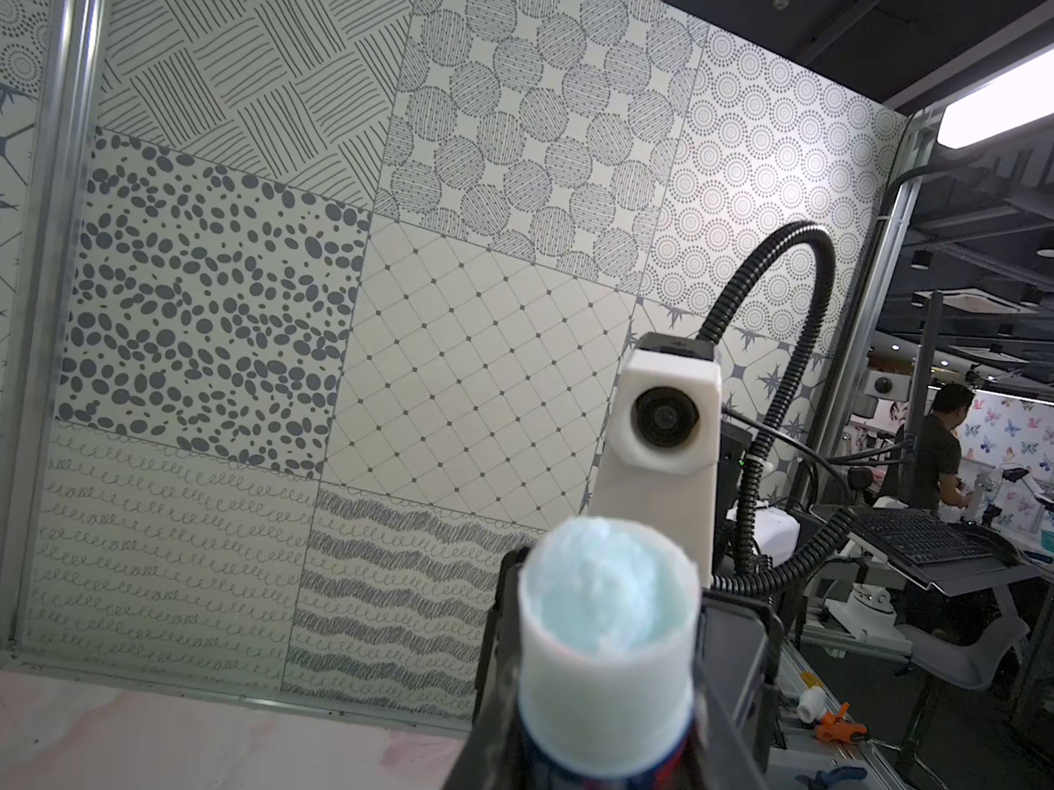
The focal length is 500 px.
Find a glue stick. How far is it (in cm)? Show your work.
Location: (608, 593)
Edges: (519, 684), (692, 695)
Apparent size = √((692 - 519)² + (695 - 684)²) = 173 px
Physical size ≈ 2.3 cm
Distance from the camera = focal length × physical size / apparent size = 500 × 2.3 / 173 = 6.6 cm
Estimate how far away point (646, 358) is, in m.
0.16
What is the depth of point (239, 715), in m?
0.61
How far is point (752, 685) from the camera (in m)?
0.14
